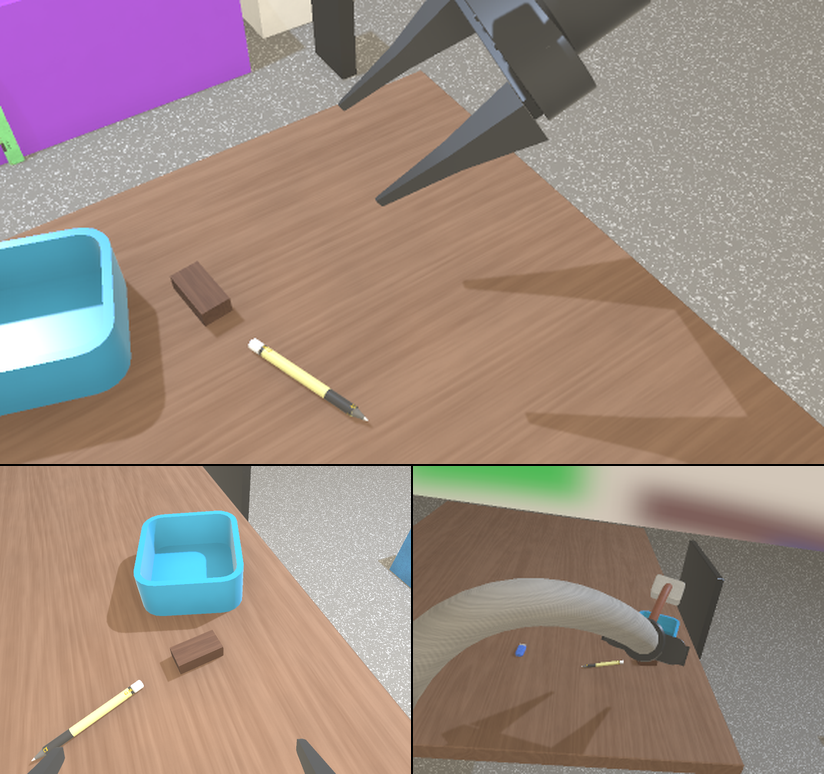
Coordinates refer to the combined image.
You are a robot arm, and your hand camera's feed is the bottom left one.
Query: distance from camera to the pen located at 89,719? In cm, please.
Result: Approx. 25.2 cm.
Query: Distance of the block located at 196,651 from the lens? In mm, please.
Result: Approx. 279 mm.
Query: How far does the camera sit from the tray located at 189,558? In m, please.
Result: Approx. 0.381 m.
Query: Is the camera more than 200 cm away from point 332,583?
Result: No.
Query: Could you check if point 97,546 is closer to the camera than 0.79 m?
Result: Yes.
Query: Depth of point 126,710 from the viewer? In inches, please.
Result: Approx. 10.3 in.
